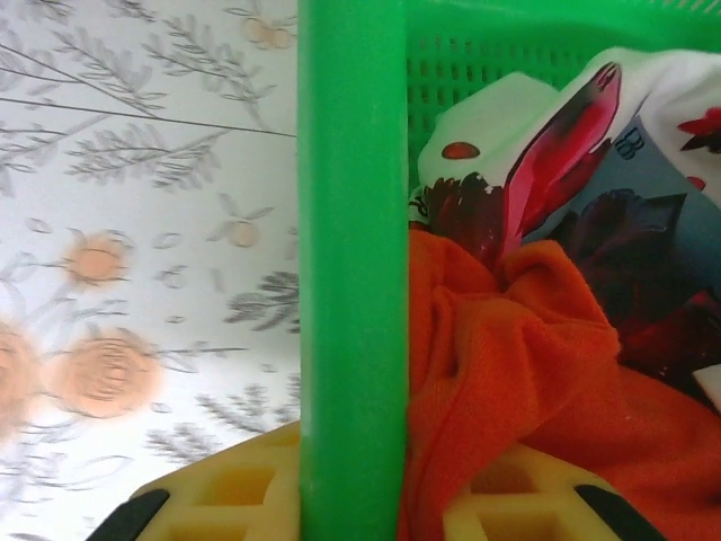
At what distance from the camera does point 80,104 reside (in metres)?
0.149

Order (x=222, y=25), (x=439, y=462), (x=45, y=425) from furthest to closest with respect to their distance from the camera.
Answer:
(x=222, y=25), (x=45, y=425), (x=439, y=462)

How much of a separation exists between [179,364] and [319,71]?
0.123 meters

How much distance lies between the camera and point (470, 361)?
0.067 m

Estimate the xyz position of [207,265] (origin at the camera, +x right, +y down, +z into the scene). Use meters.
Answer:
(-0.055, -0.002, 0.155)

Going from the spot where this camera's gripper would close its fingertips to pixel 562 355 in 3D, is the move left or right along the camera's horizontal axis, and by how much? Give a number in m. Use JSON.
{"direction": "right", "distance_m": 0.031}

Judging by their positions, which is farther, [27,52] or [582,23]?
[582,23]

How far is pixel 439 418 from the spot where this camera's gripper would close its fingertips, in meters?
0.036

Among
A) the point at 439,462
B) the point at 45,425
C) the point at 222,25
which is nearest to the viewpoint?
the point at 439,462

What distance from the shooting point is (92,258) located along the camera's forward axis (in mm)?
146

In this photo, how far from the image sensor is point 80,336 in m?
0.144

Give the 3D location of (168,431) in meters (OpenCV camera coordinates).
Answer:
(-0.066, 0.054, 0.148)

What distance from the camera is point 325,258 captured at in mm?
59

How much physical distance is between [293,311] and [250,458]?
8.9 cm

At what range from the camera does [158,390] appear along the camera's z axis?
0.485ft

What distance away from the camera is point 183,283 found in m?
0.152

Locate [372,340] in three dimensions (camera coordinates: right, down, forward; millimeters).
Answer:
(1, 9, 59)

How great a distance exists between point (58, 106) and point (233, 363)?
10.6cm

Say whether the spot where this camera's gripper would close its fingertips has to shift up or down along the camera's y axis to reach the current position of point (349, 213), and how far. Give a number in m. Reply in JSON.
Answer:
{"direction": "up", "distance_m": 0.043}

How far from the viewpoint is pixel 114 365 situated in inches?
5.73

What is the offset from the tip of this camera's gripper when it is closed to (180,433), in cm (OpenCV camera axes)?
(-6.3, 2.0, 5.5)

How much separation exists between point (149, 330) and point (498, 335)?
123 millimetres

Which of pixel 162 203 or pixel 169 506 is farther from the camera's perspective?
pixel 162 203

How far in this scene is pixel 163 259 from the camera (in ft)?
0.497

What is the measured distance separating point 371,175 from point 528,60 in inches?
5.93

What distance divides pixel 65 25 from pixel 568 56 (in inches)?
7.41

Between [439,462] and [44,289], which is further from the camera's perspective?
[44,289]
